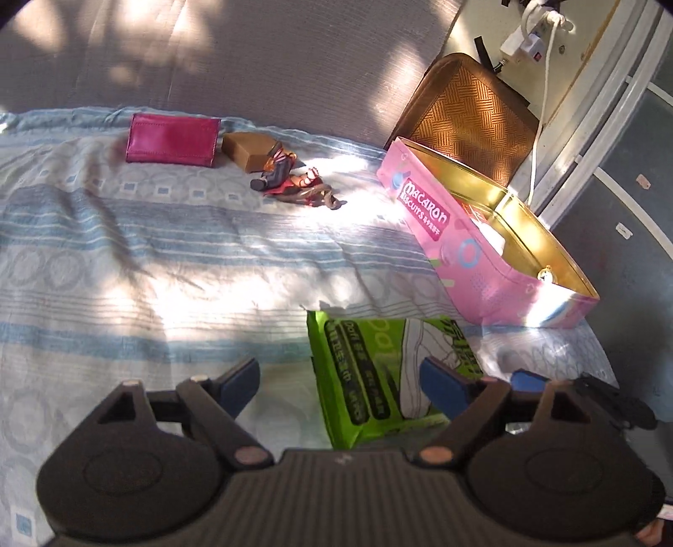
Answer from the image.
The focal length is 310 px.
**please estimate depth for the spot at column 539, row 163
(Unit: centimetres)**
58.6 centimetres

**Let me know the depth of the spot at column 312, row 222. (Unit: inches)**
11.3 inches

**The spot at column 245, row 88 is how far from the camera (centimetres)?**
33.6 centimetres

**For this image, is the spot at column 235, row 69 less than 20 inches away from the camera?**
yes

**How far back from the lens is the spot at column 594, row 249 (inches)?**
19.6 inches

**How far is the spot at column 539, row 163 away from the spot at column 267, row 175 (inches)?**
25.1 inches

